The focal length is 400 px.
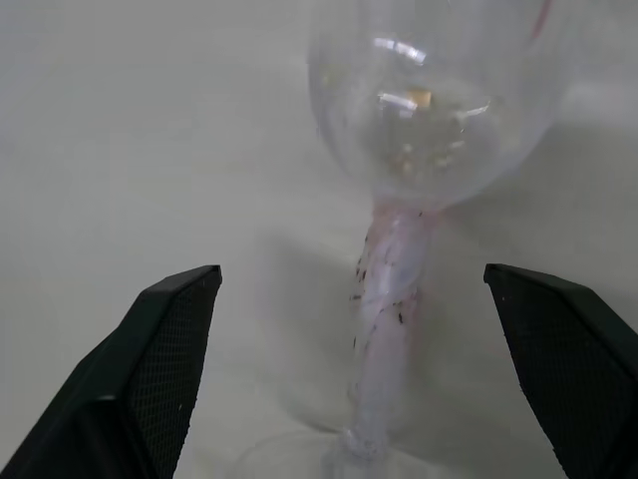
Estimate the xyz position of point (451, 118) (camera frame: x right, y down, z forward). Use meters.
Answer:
(0.037, -0.033, 0.105)

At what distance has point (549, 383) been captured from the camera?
0.076m

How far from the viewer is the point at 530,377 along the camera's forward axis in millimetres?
82

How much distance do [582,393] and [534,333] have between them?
0.015m

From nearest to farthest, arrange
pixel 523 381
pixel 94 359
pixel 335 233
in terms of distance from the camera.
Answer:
1. pixel 94 359
2. pixel 523 381
3. pixel 335 233

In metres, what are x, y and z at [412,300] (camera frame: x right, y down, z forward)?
(0.028, 0.017, 0.112)

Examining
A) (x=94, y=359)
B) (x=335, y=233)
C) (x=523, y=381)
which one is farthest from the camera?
(x=335, y=233)

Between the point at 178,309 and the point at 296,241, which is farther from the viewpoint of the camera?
the point at 296,241

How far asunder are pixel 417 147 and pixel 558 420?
71 millimetres

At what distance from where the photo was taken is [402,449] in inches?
4.64

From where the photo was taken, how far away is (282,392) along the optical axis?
0.418 ft

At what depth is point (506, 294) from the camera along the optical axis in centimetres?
9.2

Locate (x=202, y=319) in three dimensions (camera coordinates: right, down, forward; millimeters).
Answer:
(-25, 18, 87)

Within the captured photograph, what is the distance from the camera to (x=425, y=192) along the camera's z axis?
0.108 m

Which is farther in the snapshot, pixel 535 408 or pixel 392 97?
pixel 392 97

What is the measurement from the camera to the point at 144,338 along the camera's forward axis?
6.3cm

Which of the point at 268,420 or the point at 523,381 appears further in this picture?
the point at 268,420

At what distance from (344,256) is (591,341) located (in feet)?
0.238

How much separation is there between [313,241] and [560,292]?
7.4 cm

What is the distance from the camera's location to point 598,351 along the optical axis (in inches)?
2.52

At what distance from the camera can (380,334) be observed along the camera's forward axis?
10.7 cm
